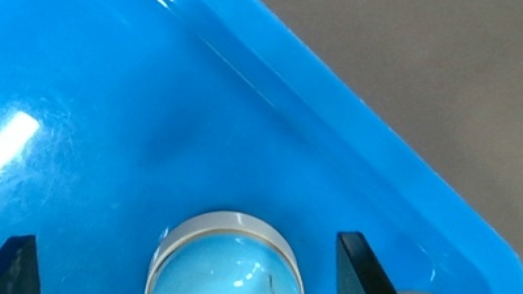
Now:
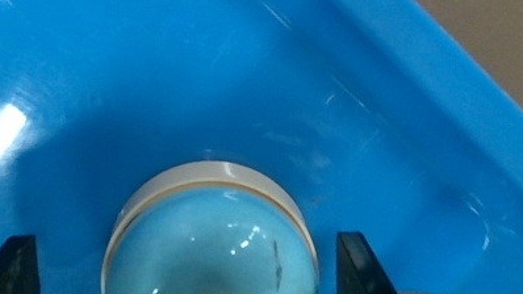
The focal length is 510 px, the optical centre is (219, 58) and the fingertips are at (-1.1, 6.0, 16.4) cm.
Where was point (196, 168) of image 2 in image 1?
[216, 217]
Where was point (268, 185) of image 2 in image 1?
[268, 231]
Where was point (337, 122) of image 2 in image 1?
[319, 184]
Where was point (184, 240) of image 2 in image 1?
[206, 273]
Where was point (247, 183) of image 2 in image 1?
[252, 230]
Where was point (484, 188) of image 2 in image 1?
[423, 237]
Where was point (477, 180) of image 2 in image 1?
[418, 231]
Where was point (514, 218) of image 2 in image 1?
[448, 259]
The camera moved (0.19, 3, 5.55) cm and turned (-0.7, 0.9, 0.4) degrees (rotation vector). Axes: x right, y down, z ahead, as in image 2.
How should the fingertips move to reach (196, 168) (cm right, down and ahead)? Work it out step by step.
In image 1: (216, 217)
Lens distortion: small
Corrected for the turn = (216, 217) rotated by (0.7, -0.9, -0.4) degrees = (209, 210)
Shift in y = 210 − 168 = 42 px
Pixels from centre = 210 − 58 = 152 px
Depth = (focal length × move down − pixels from centre × move ahead) ÷ shift = (510 × 3 − 152 × 5.55) ÷ 42 = (1530 − 843.6) ÷ 42 = 686.4 ÷ 42 = 16.3 cm
Right of the camera = (x − centre x) × depth ÷ focal length = (196 − 219) × 16.3 ÷ 510 = -0.7 cm
Down from the camera = (y − centre y) × depth ÷ focal length = (168 − 58) × 16.3 ÷ 510 = 3.5 cm
From the fingertips = (right, down, depth) − fingertips = (-0.7, 3.5, 16.3) − (-1.1, 6.0, 16.4) = (0.4, -2.5, -0.1) cm
Between the fingers? no
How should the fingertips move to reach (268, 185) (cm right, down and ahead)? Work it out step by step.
In image 1: (268, 231)
Lens distortion: small
Corrected for the turn = (268, 231) rotated by (0.7, -0.9, -0.4) degrees = (261, 224)
Shift in y = 224 − 185 = 39 px
Pixels from centre = 224 − 58 = 166 px
Depth = (focal length × move down − pixels from centre × move ahead) ÷ shift = (510 × 3 − 166 × 5.55) ÷ 39 = (1530 − 921.3) ÷ 39 = 608.7 ÷ 39 = 15.6 cm
Right of the camera = (x − centre x) × depth ÷ focal length = (268 − 219) × 15.6 ÷ 510 = 1.5 cm
Down from the camera = (y − centre y) × depth ÷ focal length = (185 − 58) × 15.6 ÷ 510 = 3.9 cm
From the fingertips = (right, down, depth) − fingertips = (1.5, 3.9, 15.6) − (-1.1, 6.0, 16.4) = (2.6, -2.1, -0.8) cm
Between the fingers? no
